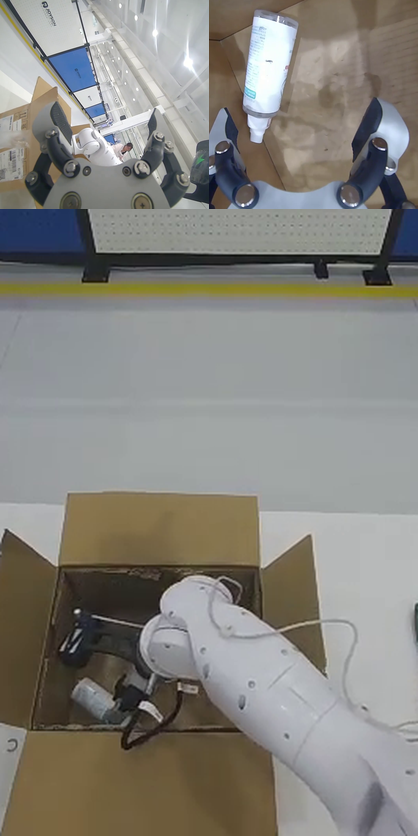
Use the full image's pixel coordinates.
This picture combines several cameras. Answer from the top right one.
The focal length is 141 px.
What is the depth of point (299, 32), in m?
0.147
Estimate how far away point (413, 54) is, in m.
0.129
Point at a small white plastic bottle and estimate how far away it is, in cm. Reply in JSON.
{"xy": [269, 65], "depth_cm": 13.3}
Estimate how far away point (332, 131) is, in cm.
17.6
